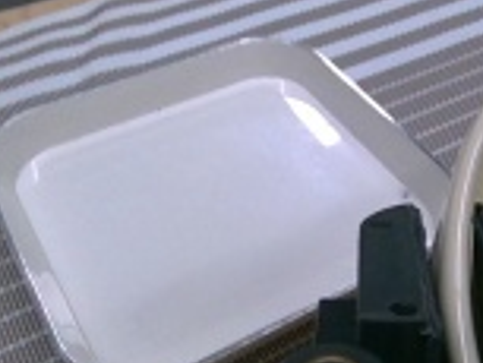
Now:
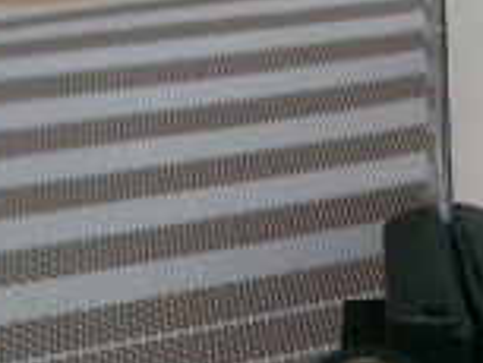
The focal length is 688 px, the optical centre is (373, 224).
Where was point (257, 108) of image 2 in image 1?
out of view
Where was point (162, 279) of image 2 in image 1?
out of view
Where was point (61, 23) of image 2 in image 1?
out of view
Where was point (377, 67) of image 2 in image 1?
out of view
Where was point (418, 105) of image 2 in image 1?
[29, 118]
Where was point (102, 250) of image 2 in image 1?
out of view
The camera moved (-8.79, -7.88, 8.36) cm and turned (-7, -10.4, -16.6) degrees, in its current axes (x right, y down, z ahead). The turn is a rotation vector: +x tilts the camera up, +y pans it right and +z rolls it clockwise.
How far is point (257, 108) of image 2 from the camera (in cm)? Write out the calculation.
In image 1: out of view, so can't triangulate
Depth: about 22.6 cm
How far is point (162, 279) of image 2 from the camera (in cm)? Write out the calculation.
In image 1: out of view, so can't triangulate
Depth: about 18.7 cm
